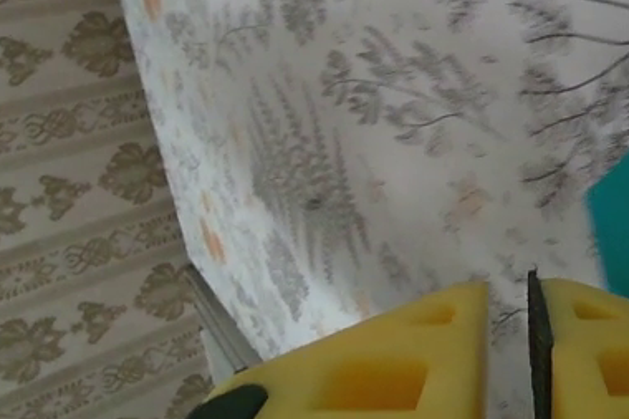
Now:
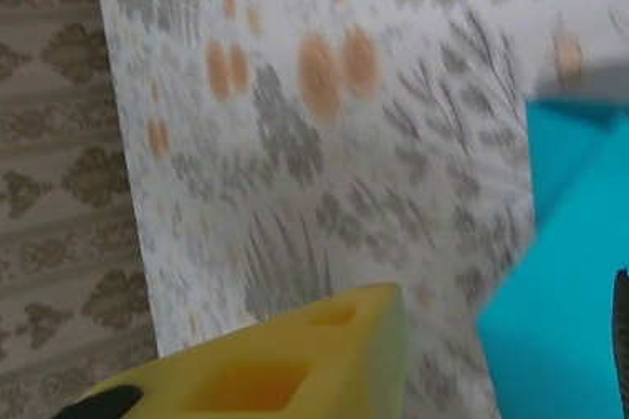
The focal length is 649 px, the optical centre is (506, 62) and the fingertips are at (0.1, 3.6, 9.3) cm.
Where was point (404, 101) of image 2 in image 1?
out of view
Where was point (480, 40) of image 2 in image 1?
out of view
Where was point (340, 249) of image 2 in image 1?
[353, 126]
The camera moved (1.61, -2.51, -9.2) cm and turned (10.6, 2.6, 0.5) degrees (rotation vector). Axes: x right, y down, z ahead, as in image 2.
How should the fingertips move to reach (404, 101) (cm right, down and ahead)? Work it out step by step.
Same point in image 1: out of view, so can't triangulate
Depth ≈ 24.7 cm
Right of the camera = (x − centre x) × depth ÷ focal length = (404 − 506) × 24.7 ÷ 649 = -3.9 cm
Down from the camera = (y − centre y) × depth ÷ focal length = (101 − 62) × 24.7 ÷ 649 = 1.5 cm
Offset = (right, down, depth) − fingertips = (-3.9, 1.5, 24.7) − (0.1, 3.6, 9.3) = (-4.0, -2.1, 15.4) cm
Between the fingers? no
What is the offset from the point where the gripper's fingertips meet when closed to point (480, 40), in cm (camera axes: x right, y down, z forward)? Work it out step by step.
Same point in image 1: out of view, so can't triangulate
Depth ≈ 20.8 cm
Right of the camera = (x − centre x) × depth ÷ focal length = (480 − 506) × 20.8 ÷ 649 = -0.8 cm
Down from the camera = (y − centre y) × depth ÷ focal length = (40 − 62) × 20.8 ÷ 649 = -0.7 cm
Offset = (right, down, depth) − fingertips = (-0.8, -0.7, 20.8) − (0.1, 3.6, 9.3) = (-0.9, -4.3, 11.5) cm
Between the fingers? no
